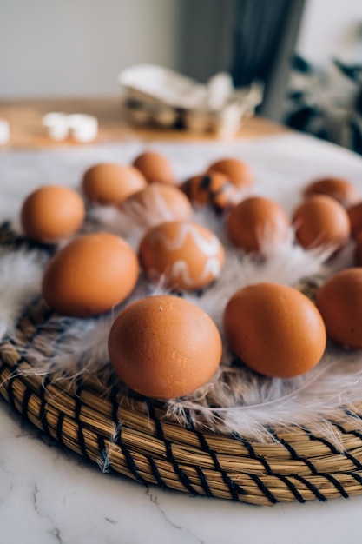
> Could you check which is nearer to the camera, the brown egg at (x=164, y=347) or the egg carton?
The brown egg
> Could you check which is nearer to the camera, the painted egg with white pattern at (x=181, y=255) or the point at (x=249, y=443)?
The point at (x=249, y=443)
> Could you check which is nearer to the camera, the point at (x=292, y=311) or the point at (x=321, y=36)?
The point at (x=292, y=311)
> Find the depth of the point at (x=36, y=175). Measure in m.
0.562 metres
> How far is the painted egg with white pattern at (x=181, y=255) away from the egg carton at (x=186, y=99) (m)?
0.449 metres
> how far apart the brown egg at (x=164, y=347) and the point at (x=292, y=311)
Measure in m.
0.070 metres
